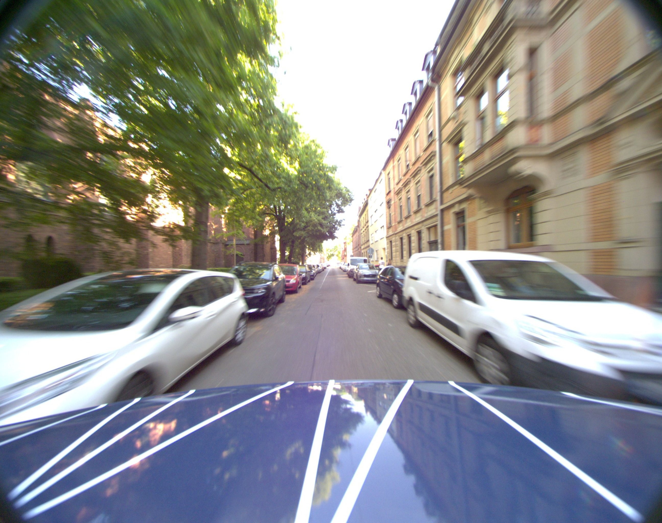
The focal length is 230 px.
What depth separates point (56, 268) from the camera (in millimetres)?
9570

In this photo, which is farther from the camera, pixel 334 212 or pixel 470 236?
pixel 334 212

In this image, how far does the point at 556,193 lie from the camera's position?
639 cm

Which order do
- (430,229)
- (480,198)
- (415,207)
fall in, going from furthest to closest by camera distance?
(415,207) > (430,229) > (480,198)

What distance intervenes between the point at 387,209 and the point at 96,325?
83.8 feet

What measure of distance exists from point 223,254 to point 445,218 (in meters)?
32.9

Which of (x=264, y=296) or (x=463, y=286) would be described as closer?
(x=463, y=286)

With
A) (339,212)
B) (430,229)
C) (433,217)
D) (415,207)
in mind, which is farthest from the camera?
(339,212)

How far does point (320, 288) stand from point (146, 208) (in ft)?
33.1

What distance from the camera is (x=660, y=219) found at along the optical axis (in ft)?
15.2

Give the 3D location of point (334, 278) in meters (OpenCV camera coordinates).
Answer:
(0.20, 1.49, 24.10)

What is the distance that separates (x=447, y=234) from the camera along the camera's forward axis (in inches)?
503

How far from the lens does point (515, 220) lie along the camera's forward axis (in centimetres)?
966

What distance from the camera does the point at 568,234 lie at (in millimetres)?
6090

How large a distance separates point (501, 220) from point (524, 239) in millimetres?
1062

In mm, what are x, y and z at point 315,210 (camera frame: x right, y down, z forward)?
(-2054, -6447, 28173)

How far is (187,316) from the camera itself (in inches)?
127

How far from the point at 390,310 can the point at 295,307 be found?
362 cm

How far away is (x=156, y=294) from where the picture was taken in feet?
9.69

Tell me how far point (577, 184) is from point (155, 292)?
9.16 m

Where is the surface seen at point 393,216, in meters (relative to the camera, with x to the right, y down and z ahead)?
(6.13, -4.71, 23.15)

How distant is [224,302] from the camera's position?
432 centimetres

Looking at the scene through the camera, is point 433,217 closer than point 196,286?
No
